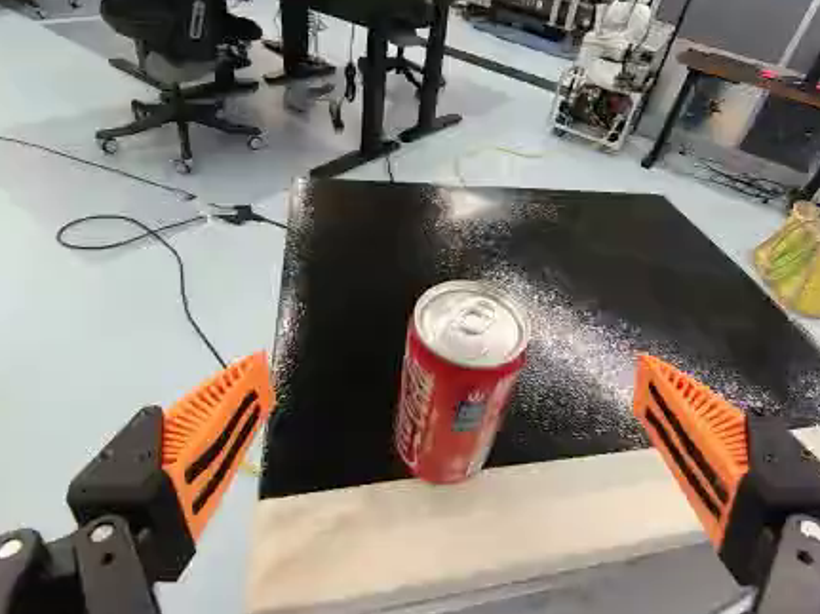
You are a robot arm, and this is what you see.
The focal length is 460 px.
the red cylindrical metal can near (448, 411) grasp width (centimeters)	5.3
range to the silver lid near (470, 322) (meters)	0.213
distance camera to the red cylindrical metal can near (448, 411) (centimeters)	21.4
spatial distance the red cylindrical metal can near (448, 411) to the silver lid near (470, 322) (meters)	0.044
